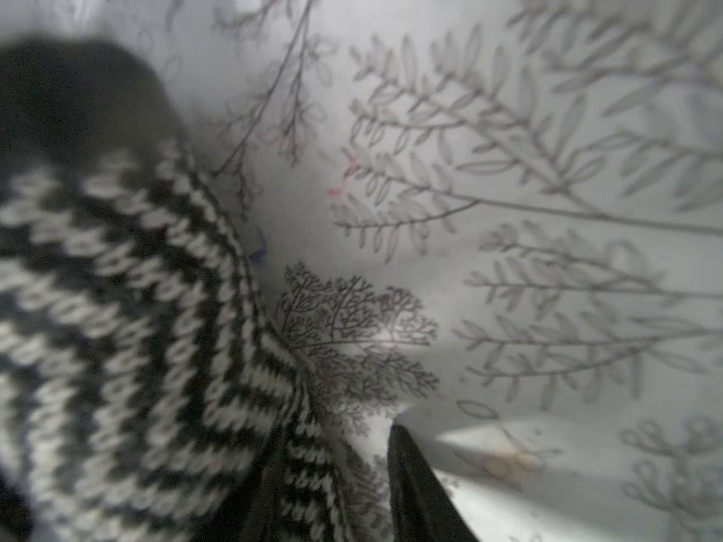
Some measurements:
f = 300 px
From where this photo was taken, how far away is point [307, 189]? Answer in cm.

7.8 centimetres

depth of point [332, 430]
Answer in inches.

4.4 inches

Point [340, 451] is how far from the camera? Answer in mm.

113 millimetres

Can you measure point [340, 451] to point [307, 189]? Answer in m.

0.090 metres

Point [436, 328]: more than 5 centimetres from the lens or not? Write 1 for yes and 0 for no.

1

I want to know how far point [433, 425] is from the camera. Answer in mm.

89 millimetres

